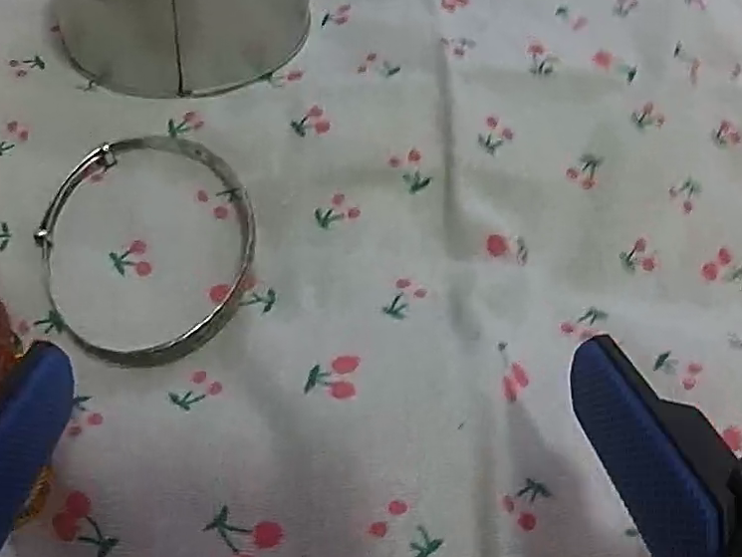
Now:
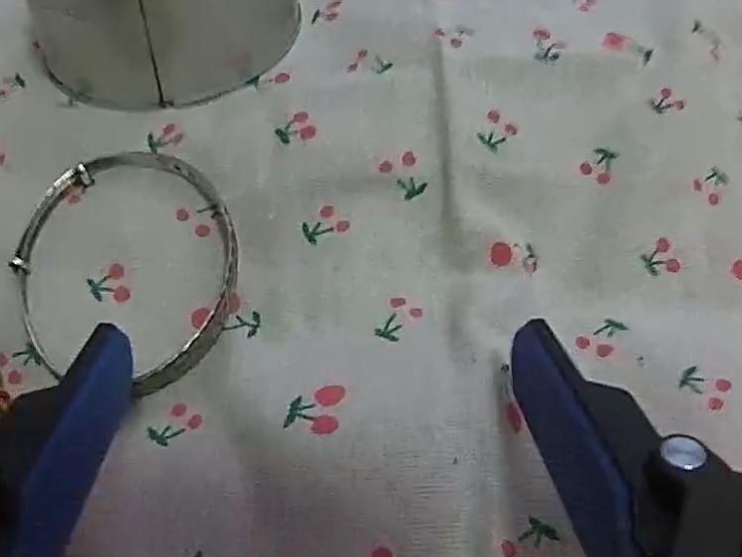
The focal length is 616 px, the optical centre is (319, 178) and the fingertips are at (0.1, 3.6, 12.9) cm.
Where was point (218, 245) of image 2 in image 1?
[236, 227]
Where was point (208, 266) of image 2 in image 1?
[227, 245]
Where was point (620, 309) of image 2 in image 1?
[602, 300]
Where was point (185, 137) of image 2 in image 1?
[204, 124]
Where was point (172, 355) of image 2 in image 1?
[193, 327]
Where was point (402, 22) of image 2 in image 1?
[408, 29]
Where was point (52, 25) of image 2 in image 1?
[78, 10]
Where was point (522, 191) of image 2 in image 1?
[516, 191]
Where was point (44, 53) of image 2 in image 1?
[63, 37]
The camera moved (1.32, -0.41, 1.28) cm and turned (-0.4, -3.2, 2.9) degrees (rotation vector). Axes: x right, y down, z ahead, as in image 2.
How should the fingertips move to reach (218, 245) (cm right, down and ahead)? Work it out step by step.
Match in image 1: (236, 227)
Lens distortion: small
Without the rotation = (236, 227) rotated by (0.4, 3.2, -2.9) degrees = (273, 226)
Disparity in x = 273 - 218 = 55 px
Pixels from centre = 273 - 319 = -46 px
Depth = (focal length * move right - pixels from centre * move ahead) / disparity = (616 * 1.32 - (-46) * 1.28) / 55 = (813.12 - (-58.88)) / 55 = 872 / 55 = 15.9 cm
Right of the camera = (x - centre x) * depth / focal length = (218 - 319) * 15.9 / 616 = -2.6 cm
Down from the camera = (y - centre y) * depth / focal length = (245 - 178) * 15.9 / 616 = 1.7 cm
Offset = (right, down, depth) - fingertips = (-2.6, 1.7, 15.9) - (0.1, 3.6, 12.9) = (-2.7, -1.9, 3.0) cm
Would the fingertips close on that exact spot? no
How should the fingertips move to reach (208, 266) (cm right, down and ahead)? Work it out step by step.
Match in image 1: (227, 245)
Lens distortion: small
Without the rotation = (227, 245) rotated by (0.4, 3.2, -2.9) degrees = (265, 244)
Disparity in x = 265 - 208 = 57 px
Pixels from centre = 265 - 319 = -54 px
Depth = (focal length * move right - pixels from centre * move ahead) / disparity = (616 * 1.32 - (-54) * 1.28) / 57 = (813.12 - (-69.12)) / 57 = 882.24 / 57 = 15.5 cm
Right of the camera = (x - centre x) * depth / focal length = (208 - 319) * 15.5 / 616 = -2.8 cm
Down from the camera = (y - centre y) * depth / focal length = (266 - 178) * 15.5 / 616 = 2.2 cm
Offset = (right, down, depth) - fingertips = (-2.8, 2.2, 15.5) - (0.1, 3.6, 12.9) = (-2.9, -1.4, 2.6) cm
Would the fingertips close on that exact spot? no
